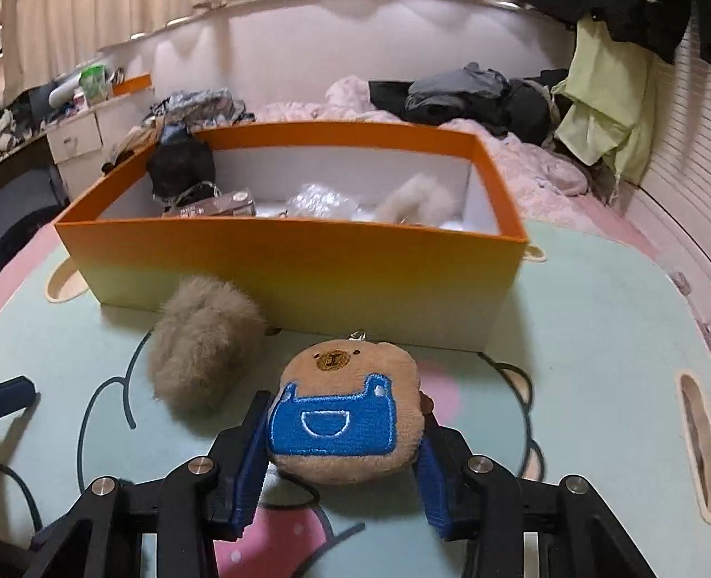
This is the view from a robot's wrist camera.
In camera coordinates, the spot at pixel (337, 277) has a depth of 5.3 inches.
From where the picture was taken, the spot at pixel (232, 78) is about 46.9 inches away.
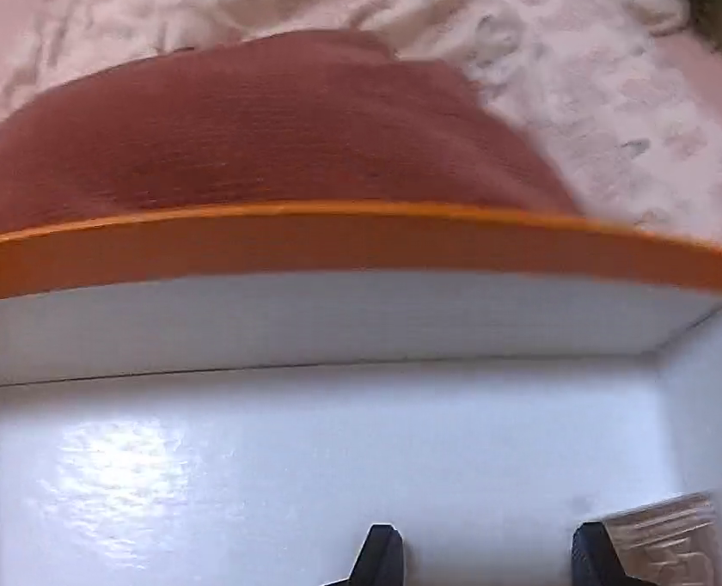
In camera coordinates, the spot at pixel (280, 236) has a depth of 3.7 inches.
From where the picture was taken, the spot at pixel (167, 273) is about 4.0 inches away.
